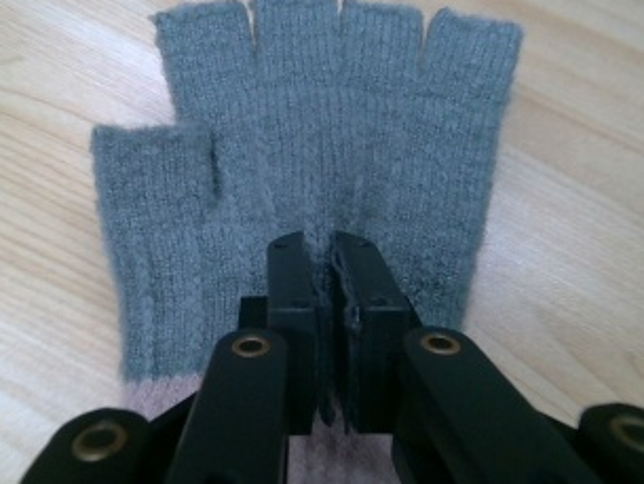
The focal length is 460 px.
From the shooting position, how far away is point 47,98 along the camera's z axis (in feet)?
0.48

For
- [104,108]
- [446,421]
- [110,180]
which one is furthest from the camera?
[104,108]

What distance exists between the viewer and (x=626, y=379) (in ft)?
0.48

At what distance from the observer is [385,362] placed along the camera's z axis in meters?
0.08

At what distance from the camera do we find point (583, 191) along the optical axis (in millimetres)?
157

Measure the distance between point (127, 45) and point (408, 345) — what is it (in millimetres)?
143

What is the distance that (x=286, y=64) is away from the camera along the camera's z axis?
12.2 cm

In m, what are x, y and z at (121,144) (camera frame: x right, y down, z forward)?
(-0.048, -0.023, 0.105)

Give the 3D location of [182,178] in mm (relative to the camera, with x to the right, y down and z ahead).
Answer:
(-35, -16, 113)

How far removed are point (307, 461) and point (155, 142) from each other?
9.8cm

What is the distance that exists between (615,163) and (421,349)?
0.421 feet

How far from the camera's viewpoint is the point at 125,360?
12.3 centimetres

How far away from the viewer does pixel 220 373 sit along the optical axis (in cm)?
6.3

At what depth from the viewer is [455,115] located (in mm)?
127

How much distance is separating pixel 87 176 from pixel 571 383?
0.16 meters

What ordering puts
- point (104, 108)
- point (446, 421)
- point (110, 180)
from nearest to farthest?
point (446, 421)
point (110, 180)
point (104, 108)

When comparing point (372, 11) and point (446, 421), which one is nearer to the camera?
point (446, 421)

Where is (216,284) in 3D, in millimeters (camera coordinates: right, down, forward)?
(-28, 11, 118)

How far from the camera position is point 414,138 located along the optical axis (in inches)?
4.99

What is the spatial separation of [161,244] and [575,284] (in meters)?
0.13

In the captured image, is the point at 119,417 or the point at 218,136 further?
the point at 218,136

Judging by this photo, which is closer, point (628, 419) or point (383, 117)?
point (628, 419)
